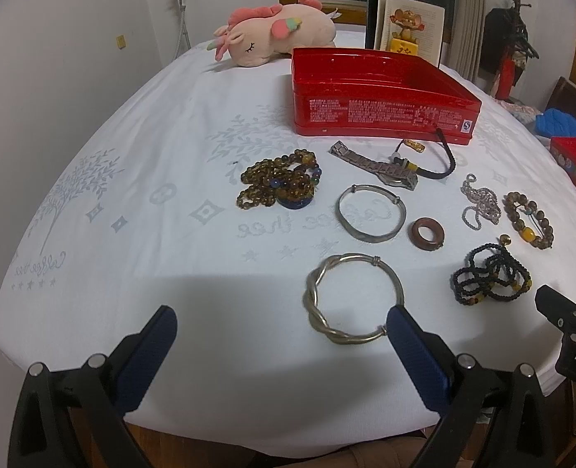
> Is it more than 200mm from the camera to pixel (190, 112)?
A. Yes
B. No
A
> Looking at this photo, what's the depth of pixel (83, 191)?
A. 276mm
B. 126mm
A
> Camera distance of pixel (265, 212)?
A. 100mm
B. 46mm
C. 215mm
C
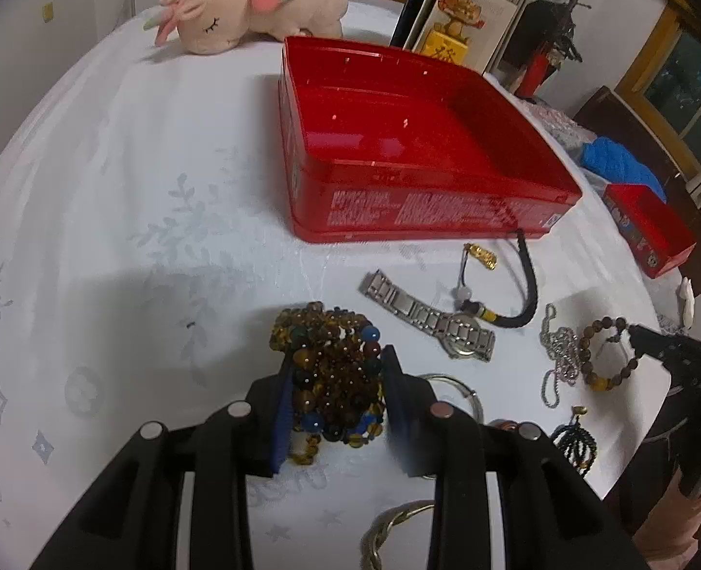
> Is it more than 100mm from the camera to pixel (503, 380)?
A. Yes
B. No
A
> Looking at this photo, what's the depth of pixel (369, 369)?
A. 111mm
B. 238mm
A
> Camera distance of pixel (253, 489)?
A. 117mm
B. 247mm
A
